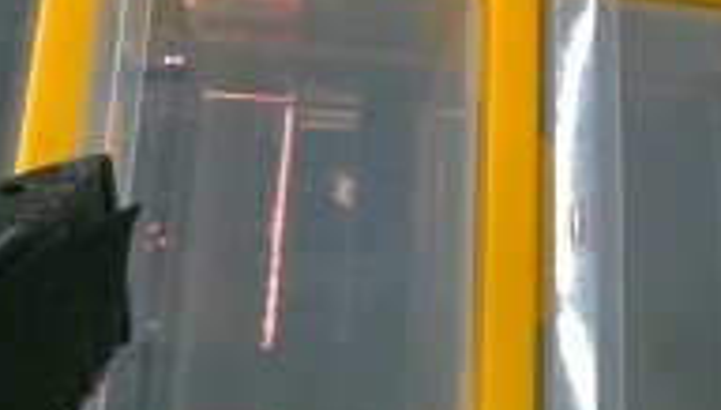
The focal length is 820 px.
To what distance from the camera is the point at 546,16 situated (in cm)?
18.4

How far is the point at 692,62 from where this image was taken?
18.9 cm

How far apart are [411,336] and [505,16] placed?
2.93 inches

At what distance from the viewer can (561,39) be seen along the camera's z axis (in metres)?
0.179

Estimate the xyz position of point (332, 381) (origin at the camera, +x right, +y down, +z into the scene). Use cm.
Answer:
(-0.5, 3.6, 17.5)

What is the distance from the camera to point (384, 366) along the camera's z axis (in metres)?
0.176

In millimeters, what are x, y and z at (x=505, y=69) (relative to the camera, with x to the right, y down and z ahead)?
(33, -31, 181)

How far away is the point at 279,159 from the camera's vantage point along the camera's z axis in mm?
180

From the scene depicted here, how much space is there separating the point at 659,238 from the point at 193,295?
0.103 m

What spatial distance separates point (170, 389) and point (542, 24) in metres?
0.113

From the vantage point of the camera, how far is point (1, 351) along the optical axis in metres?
0.073

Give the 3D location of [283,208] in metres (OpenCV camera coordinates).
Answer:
(-0.016, 0.001, 0.179)

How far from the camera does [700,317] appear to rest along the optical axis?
0.181 metres

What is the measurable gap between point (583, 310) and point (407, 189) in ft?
0.150

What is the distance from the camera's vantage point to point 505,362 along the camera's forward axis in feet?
0.569

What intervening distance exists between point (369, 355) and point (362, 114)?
52 mm

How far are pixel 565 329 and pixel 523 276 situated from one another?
0.55 inches

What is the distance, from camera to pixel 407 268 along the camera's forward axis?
0.179m
